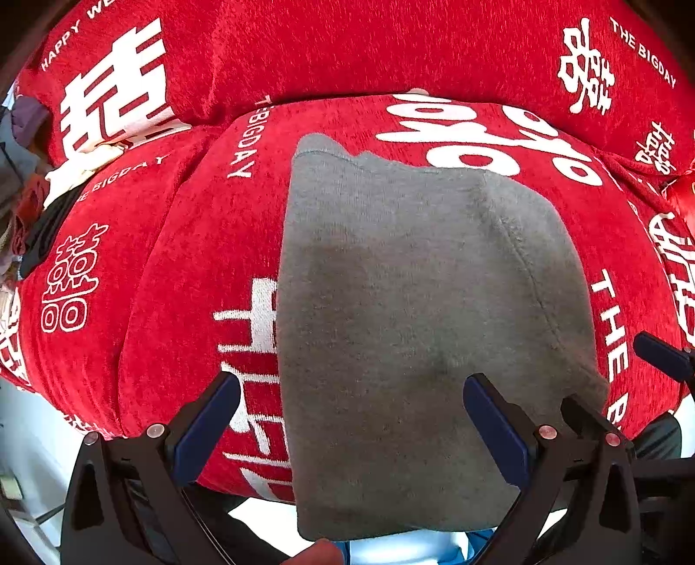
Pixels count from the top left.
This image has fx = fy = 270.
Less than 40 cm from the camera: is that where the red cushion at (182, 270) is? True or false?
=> true
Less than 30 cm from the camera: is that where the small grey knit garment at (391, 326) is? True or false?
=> true
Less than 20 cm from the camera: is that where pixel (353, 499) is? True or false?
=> true
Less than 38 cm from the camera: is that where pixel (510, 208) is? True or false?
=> true
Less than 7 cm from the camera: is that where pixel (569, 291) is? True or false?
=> false
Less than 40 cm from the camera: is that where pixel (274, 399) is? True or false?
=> true
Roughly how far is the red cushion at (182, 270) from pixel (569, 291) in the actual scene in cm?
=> roughly 31.0 cm
